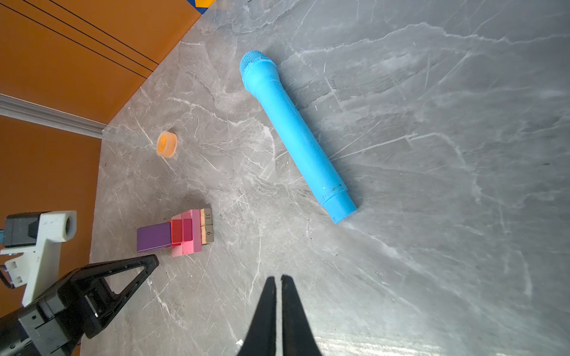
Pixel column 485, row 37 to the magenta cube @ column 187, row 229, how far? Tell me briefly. Straight line: 37.7 cm.
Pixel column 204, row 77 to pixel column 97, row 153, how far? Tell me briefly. Straight line: 62.3 cm.
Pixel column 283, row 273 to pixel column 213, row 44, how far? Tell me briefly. Straight line: 41.2 cm.
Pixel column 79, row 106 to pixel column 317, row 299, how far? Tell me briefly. Straight line: 90.6 cm.
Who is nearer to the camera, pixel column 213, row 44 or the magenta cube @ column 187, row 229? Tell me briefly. That's the magenta cube @ column 187, row 229.
